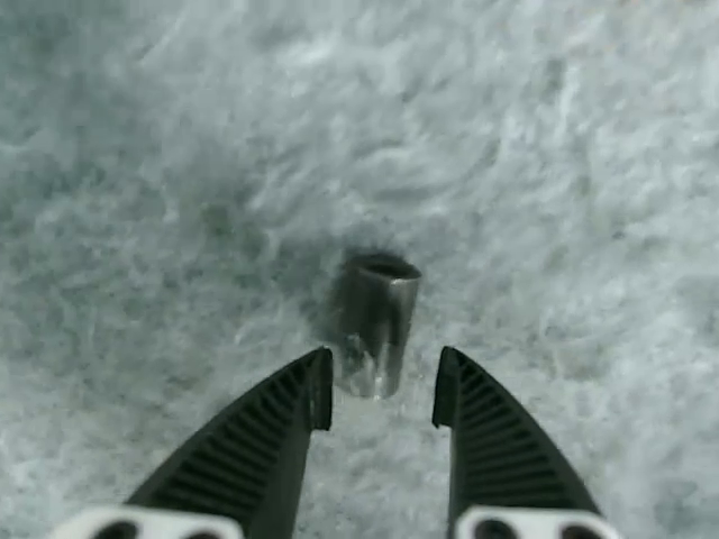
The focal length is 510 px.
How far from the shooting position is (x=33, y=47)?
4.92 inches

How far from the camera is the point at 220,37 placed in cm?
11.9

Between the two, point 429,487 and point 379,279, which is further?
point 429,487

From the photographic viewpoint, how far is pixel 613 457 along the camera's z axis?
14.0 centimetres

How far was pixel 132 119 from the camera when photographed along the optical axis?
5.02 inches

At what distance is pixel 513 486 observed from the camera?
0.270 feet

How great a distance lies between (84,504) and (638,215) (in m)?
0.189

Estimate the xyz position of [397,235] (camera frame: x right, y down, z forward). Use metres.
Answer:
(0.006, -0.009, 0.129)

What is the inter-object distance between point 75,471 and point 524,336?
148 mm

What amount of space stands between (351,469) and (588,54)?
127mm

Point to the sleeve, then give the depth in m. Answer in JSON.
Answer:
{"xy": [378, 319], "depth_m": 0.123}

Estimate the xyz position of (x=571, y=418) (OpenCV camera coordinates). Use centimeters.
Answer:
(5.4, 4.0, 13.8)

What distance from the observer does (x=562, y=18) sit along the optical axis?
110mm

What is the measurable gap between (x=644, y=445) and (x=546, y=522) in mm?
84

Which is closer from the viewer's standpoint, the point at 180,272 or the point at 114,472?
the point at 180,272

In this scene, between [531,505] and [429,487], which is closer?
[531,505]

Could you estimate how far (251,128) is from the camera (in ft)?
0.410

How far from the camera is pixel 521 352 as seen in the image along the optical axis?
0.134 meters
